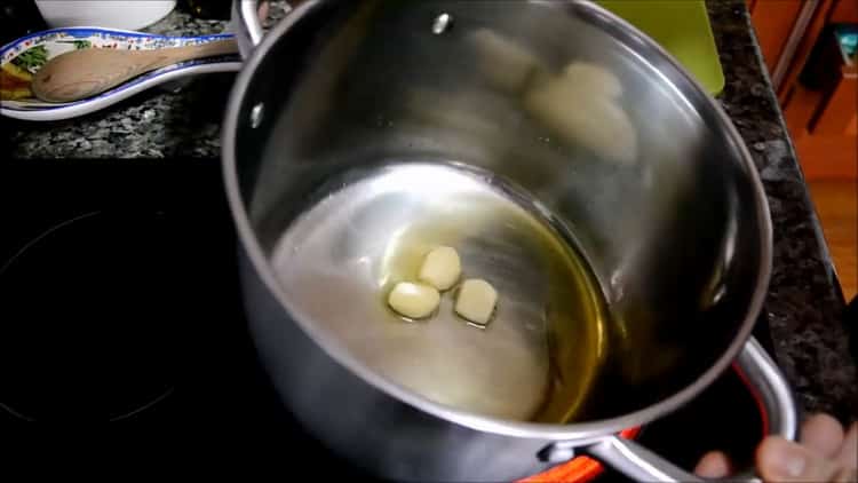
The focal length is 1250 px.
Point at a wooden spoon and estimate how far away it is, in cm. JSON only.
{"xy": [112, 69], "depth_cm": 104.2}
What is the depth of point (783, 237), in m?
1.03
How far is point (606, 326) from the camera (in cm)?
107.1
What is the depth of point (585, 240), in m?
1.12
